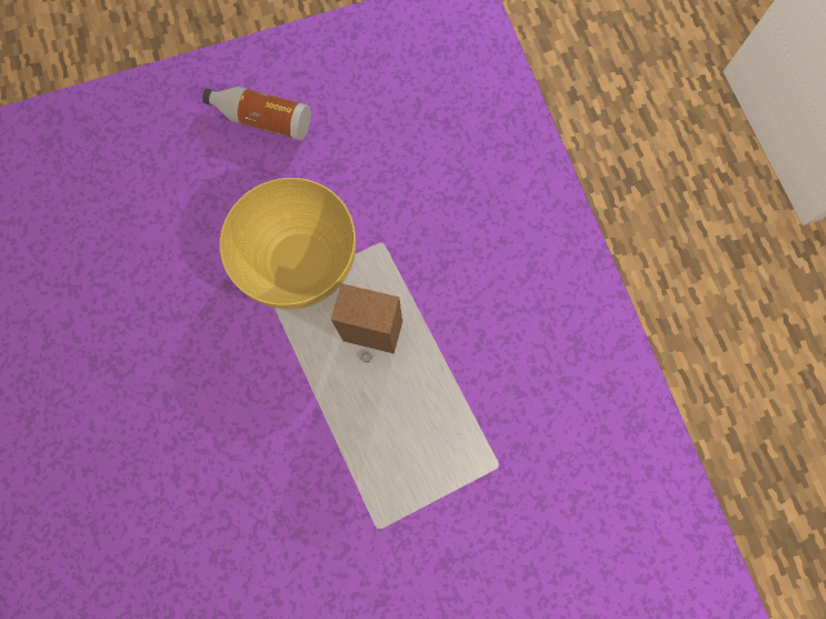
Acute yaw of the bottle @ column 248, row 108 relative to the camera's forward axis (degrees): 69 degrees
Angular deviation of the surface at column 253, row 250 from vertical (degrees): 45 degrees
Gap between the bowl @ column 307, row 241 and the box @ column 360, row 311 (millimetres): 21 mm
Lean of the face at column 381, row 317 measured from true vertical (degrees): 90 degrees
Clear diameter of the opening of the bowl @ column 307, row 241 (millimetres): 224 mm
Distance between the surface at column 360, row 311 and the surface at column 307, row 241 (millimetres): 263 mm
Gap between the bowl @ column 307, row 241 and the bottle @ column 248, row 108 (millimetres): 131 mm
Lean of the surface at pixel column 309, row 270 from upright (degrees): 90 degrees
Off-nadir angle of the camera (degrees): 15 degrees
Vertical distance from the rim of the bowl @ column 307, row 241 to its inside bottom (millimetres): 109 mm
